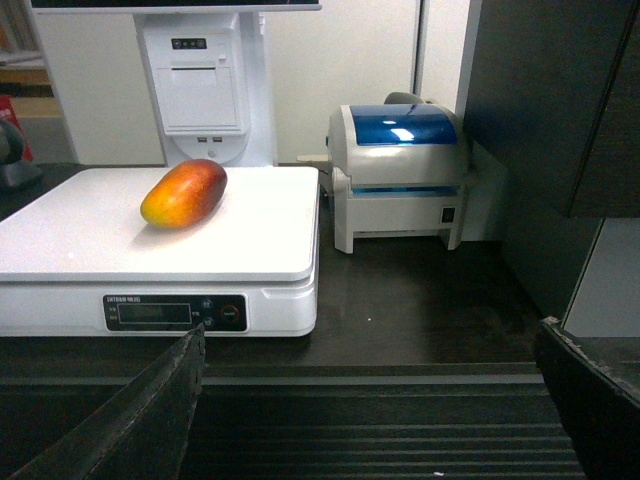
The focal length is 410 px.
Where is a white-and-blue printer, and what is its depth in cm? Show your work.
Location: (400, 175)
Edge pixels: (328, 175), (476, 169)
Size in pixels = √((476 − 328)² + (175 − 169)²) = 148 px
Physical size ≈ 18.5 cm
Distance = focal length × physical size ÷ size in pixels = 410 × 18.5 ÷ 148 = 51.2 cm
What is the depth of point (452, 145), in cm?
49.6
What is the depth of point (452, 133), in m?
0.50
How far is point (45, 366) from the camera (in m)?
0.38
